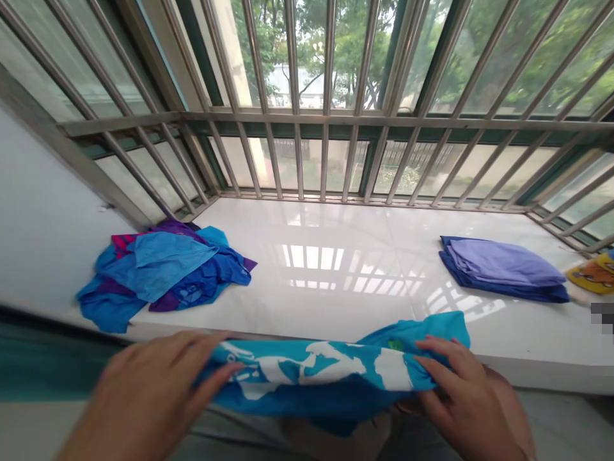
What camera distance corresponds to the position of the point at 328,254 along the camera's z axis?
1331 mm

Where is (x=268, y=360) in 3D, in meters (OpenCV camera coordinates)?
(-0.051, 0.234, 0.286)

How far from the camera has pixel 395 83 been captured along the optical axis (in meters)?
0.515

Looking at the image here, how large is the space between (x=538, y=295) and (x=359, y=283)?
1511 mm

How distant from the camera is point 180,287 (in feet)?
1.703

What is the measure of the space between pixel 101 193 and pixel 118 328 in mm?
449

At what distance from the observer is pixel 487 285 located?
0.500 metres

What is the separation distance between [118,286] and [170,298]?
137mm

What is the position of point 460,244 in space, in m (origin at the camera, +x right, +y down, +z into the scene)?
(0.503, 0.062, 0.616)

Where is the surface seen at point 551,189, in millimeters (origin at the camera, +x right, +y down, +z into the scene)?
(1028, -226, 749)

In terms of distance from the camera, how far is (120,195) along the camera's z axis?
0.567m

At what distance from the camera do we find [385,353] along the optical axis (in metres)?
0.297

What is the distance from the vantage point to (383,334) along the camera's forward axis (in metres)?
0.422

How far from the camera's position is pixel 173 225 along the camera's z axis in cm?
72.6

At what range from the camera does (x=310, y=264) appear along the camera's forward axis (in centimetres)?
149.6
